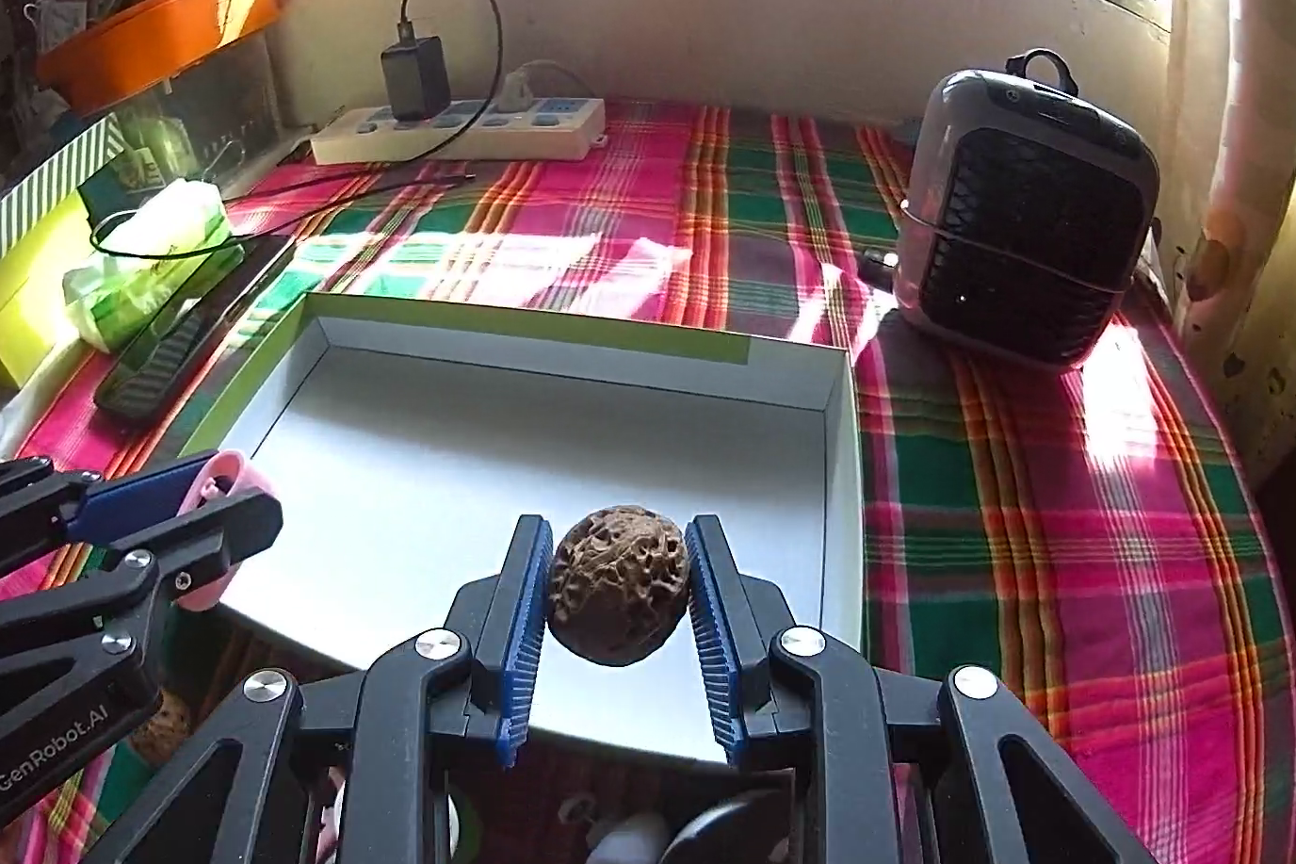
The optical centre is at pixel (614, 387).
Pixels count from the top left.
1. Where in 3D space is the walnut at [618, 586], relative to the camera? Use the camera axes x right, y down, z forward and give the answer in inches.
0.0, 1.4, 3.9
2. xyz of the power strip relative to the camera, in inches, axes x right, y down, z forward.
-1.6, -7.5, 15.4
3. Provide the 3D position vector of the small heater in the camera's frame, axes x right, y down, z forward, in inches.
6.7, -2.9, 7.3
